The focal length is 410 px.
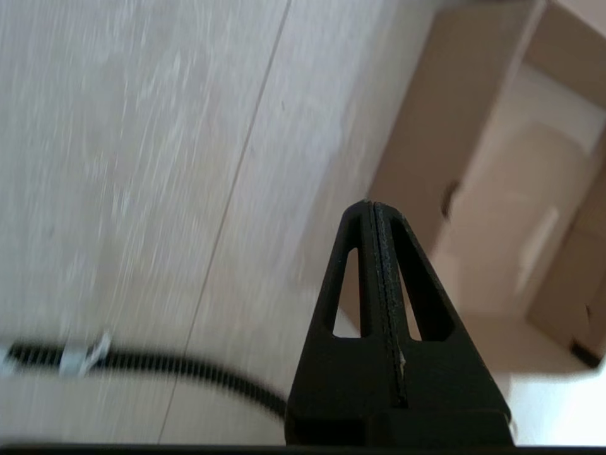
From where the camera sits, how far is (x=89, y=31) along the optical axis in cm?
31.3

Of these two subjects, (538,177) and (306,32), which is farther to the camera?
(538,177)

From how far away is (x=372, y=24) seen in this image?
1.188 ft

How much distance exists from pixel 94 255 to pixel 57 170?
78mm

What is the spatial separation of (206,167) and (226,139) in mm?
30

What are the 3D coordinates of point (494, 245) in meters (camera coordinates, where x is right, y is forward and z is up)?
(0.242, 0.496, -0.023)

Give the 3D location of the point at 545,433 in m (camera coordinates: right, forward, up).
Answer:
(0.463, 0.732, -0.394)

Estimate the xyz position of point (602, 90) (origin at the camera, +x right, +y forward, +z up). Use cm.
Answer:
(31.9, 40.9, 14.7)

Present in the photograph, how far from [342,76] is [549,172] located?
0.30 metres

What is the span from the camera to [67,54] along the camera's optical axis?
1.031ft

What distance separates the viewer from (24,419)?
0.42m

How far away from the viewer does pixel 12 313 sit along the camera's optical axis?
1.228ft

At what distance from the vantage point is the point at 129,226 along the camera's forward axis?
372 millimetres

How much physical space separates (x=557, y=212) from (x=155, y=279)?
486 mm

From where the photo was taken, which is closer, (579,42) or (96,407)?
(579,42)

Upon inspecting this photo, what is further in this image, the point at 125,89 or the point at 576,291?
the point at 576,291

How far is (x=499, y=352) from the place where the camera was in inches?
17.35

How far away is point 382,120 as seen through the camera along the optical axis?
15.41 inches

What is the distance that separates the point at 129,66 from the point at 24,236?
6.47 inches

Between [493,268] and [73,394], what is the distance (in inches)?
19.56

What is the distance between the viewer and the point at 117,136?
34.3cm
